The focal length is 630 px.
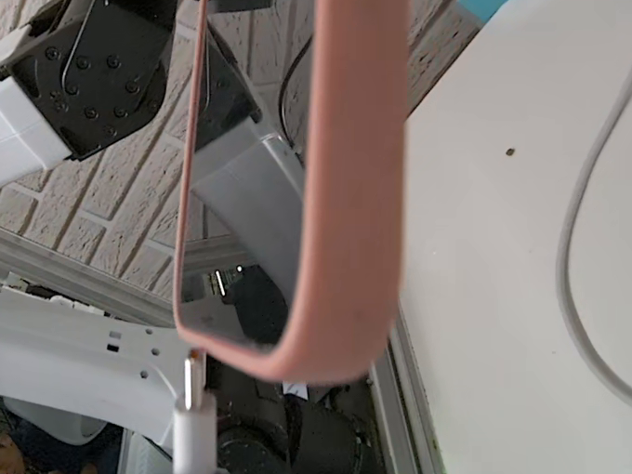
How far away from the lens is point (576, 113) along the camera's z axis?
1.528 feet

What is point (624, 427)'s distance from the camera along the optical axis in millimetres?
367

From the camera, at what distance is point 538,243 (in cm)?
45.6

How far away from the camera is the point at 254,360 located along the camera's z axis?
0.252ft

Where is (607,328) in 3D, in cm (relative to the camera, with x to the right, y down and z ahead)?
(15.6, 4.4, 39.5)

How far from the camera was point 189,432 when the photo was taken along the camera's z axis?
92 mm

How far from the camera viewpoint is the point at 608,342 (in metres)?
0.390

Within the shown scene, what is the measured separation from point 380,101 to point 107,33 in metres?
0.224

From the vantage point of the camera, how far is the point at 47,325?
0.402m

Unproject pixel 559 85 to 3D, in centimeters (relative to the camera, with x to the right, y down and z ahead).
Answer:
(17.1, -10.6, 49.0)

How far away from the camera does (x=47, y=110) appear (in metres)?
0.276

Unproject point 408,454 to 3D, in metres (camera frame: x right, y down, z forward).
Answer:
(0.059, 0.141, 0.487)

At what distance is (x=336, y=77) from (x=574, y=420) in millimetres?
369

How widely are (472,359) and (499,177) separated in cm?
13.0

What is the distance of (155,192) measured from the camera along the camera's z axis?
734 mm
